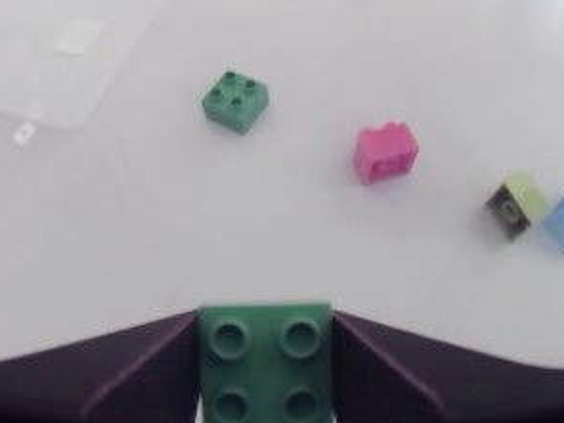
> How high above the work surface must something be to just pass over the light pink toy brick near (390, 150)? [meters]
0.032 m
